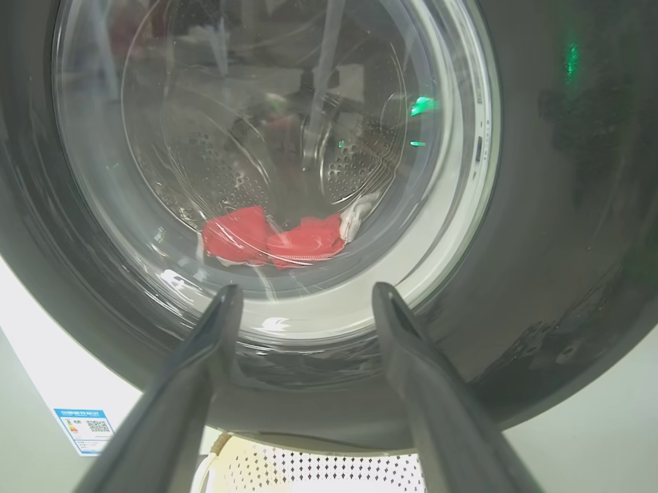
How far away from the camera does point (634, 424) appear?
0.58m

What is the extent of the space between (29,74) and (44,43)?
26 mm

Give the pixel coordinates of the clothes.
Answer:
[273, 239]

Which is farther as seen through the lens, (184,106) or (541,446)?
(541,446)

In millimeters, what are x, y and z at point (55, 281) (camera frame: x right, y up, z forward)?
(-249, -32, 283)

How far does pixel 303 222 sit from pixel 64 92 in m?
0.24

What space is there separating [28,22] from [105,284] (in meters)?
0.21

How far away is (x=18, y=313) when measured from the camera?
1.076 feet

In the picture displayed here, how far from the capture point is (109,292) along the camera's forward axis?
0.30 meters

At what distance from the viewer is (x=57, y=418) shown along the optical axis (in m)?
0.41

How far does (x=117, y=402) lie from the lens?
1.338ft

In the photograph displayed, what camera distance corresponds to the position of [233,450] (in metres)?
0.40

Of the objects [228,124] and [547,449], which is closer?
[228,124]

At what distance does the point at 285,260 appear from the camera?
1.254 ft

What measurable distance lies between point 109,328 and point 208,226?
143 millimetres

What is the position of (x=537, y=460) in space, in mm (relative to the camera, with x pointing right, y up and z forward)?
(333, -341, 523)

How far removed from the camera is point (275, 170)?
1.178 feet

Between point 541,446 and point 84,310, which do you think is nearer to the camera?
point 84,310
